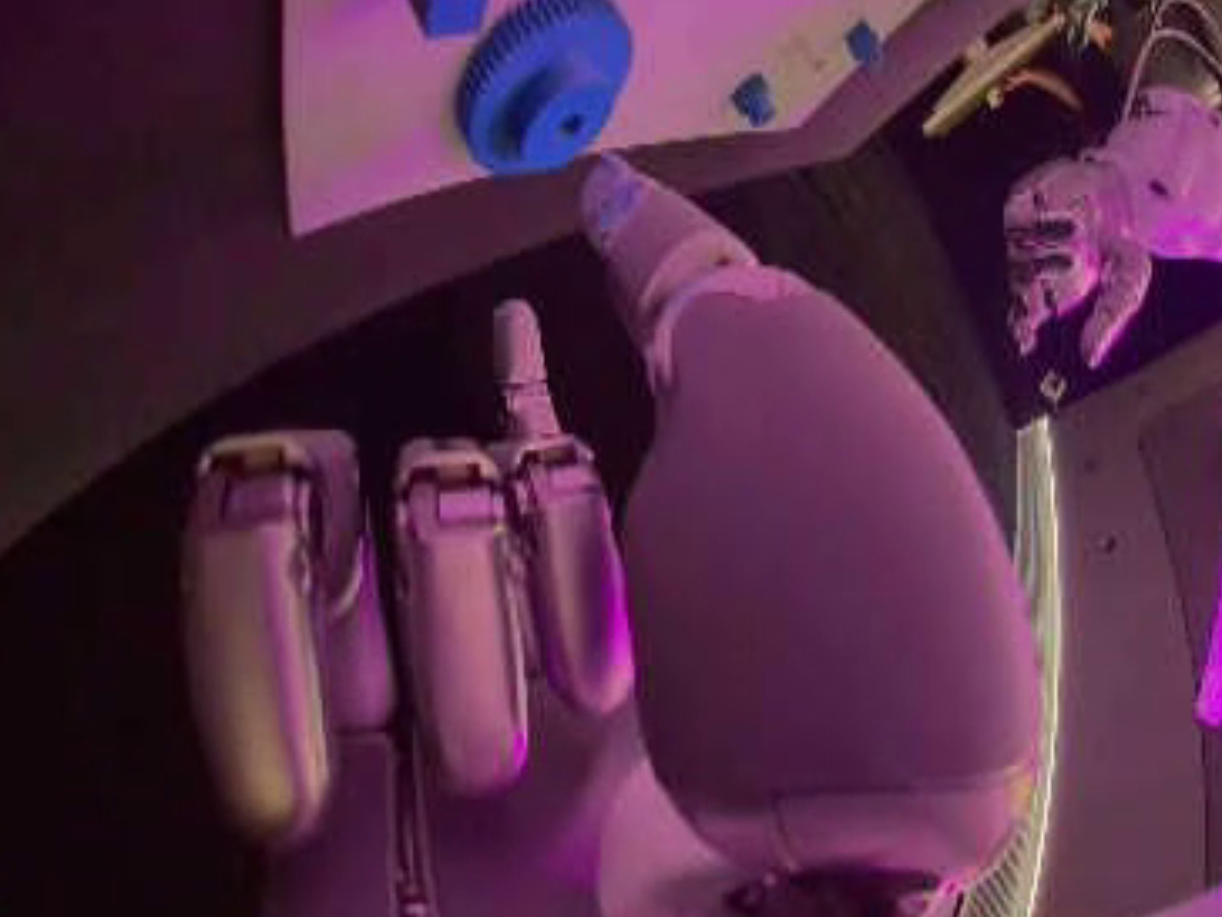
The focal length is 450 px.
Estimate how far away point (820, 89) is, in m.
0.317
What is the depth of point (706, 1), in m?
0.149
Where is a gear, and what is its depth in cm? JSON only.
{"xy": [545, 78], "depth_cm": 11.5}
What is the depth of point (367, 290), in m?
0.183
